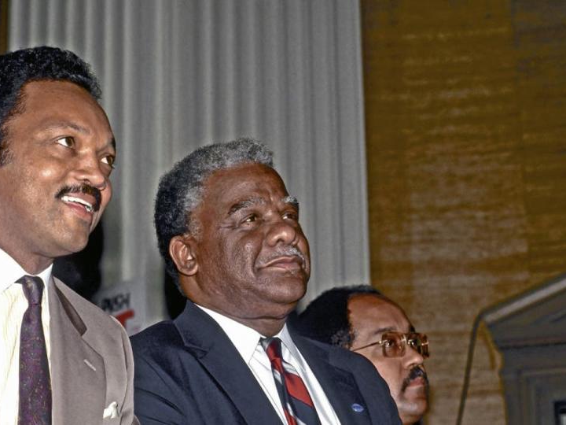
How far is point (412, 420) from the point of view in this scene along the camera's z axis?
378 cm

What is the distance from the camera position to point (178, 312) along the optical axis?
518 cm

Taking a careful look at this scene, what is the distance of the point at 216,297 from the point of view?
3.05m

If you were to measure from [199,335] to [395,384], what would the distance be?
1.14 meters

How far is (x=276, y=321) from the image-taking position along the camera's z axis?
300 cm

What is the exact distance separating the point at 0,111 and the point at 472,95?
3.45m

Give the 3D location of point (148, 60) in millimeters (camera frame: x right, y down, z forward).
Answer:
(-653, -733, 5589)

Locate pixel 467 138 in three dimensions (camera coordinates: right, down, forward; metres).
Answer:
(0.87, -0.35, 5.45)

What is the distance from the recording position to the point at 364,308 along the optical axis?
4001mm

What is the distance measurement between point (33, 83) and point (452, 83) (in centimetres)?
337

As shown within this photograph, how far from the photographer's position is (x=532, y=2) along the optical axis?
5.55m

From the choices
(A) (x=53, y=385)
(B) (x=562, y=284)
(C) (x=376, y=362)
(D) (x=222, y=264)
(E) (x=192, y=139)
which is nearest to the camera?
(A) (x=53, y=385)

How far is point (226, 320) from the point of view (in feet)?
9.80

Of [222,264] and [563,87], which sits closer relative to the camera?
[222,264]

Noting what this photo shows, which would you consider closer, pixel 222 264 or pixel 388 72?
pixel 222 264

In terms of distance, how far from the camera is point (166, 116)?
5517mm

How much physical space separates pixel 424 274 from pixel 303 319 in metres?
1.25

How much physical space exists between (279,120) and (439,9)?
973 millimetres

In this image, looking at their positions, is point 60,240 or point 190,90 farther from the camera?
point 190,90

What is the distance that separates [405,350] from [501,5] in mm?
2320

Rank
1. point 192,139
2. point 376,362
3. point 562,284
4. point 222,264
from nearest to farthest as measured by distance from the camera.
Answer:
point 222,264
point 376,362
point 562,284
point 192,139

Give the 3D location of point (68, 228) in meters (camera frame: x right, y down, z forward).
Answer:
(-0.43, 0.03, 2.30)

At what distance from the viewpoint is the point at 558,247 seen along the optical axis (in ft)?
17.5
